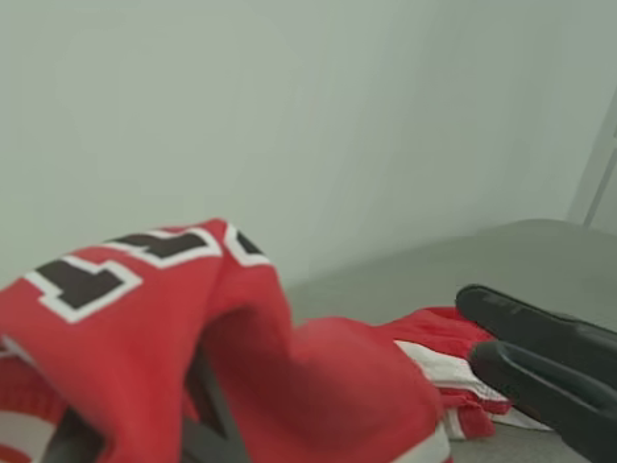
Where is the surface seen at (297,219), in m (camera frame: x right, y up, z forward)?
(-0.016, 0.015, 0.903)

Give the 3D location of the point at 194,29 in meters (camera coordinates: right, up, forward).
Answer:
(-0.110, 0.195, 0.632)

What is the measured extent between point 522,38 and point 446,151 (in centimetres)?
24.6

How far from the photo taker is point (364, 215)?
1059mm

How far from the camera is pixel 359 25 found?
2.803ft

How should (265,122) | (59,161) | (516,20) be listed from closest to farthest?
(59,161) → (265,122) → (516,20)

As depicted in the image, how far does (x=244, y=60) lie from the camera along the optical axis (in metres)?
0.70

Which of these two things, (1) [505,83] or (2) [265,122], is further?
(1) [505,83]

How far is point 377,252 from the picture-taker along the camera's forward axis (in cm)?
115.1

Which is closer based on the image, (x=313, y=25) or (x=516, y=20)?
(x=313, y=25)

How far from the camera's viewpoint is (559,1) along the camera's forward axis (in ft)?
4.37

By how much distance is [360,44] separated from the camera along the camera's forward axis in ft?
2.85

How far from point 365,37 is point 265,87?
0.19m

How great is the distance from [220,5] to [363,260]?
1.849 feet

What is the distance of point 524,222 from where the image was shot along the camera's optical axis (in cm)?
164.6

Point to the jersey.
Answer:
(114, 342)

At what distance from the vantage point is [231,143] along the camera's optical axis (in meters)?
0.74

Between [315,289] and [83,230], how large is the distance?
1.186ft
